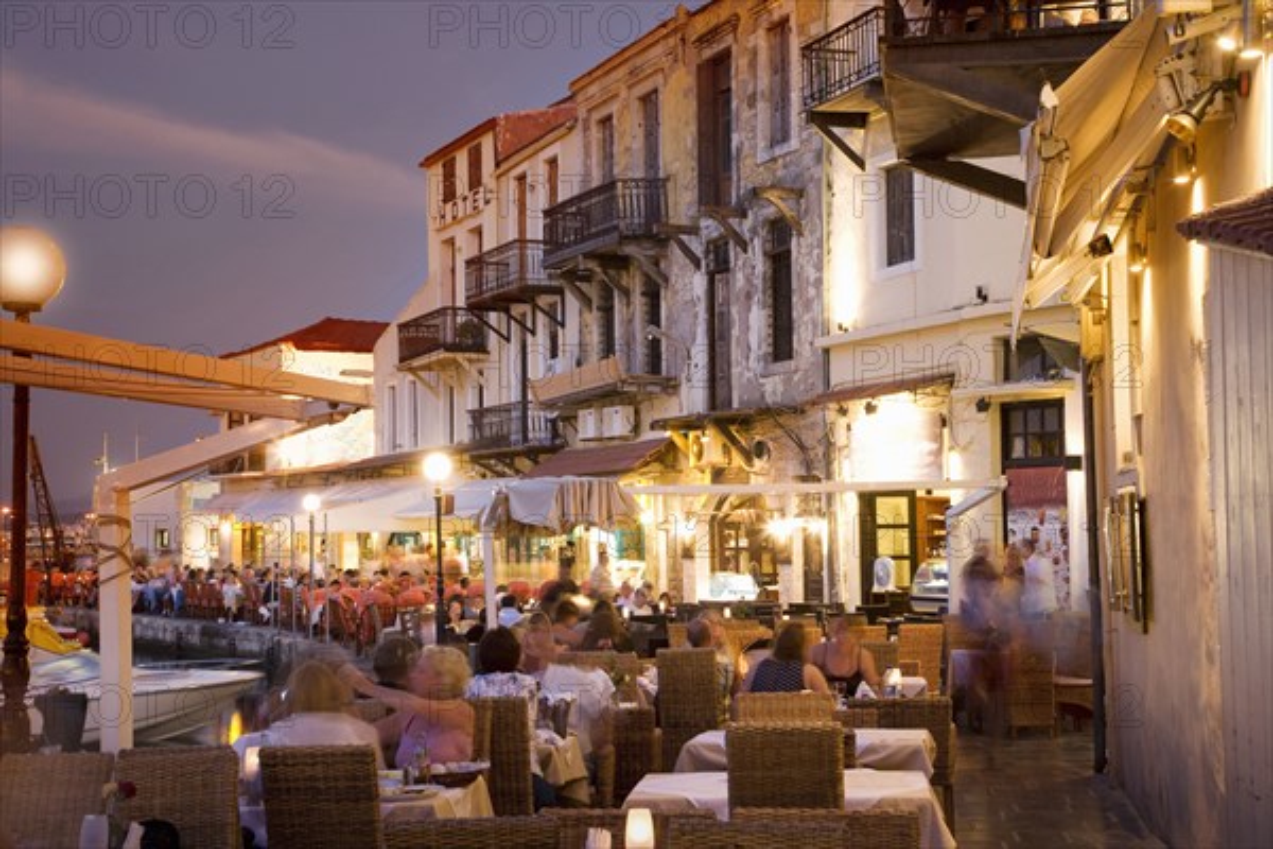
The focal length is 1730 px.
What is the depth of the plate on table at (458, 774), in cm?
832.8
